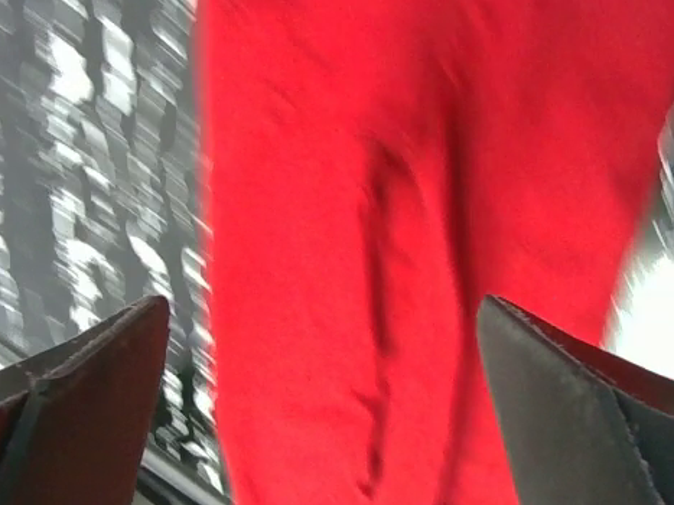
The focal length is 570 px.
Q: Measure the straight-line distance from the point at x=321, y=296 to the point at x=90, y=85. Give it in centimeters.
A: approximately 22 centimetres
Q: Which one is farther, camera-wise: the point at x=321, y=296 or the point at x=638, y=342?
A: the point at x=321, y=296
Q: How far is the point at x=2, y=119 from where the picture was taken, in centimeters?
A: approximately 45 centimetres
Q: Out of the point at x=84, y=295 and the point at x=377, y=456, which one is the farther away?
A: the point at x=84, y=295
